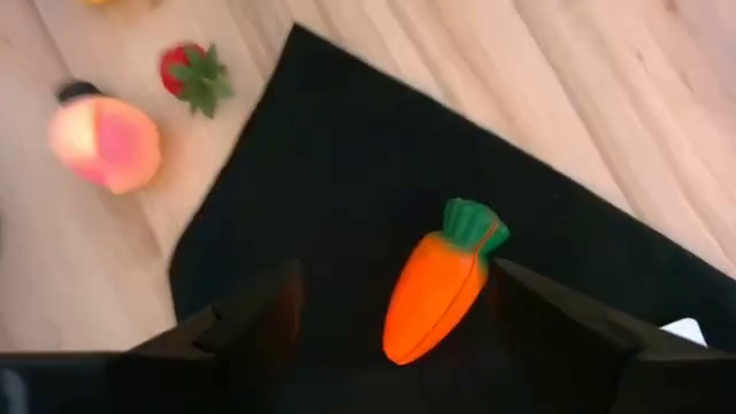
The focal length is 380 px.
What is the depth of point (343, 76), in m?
0.215
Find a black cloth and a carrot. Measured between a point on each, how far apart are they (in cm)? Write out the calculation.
Black cloth: pixel (345, 173), depth ≈ 21.7 cm
Carrot: pixel (442, 285), depth ≈ 18.3 cm
Offset across the image ≈ 7.6 cm
Depth offset = 21.7 − 18.3 = 3.4 cm
Straight-line distance = √(offset across the image² + depth offset²) = √(7.6² + 3.4²) = 8.3 cm
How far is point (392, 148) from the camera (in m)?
0.213
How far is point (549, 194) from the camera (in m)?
0.203
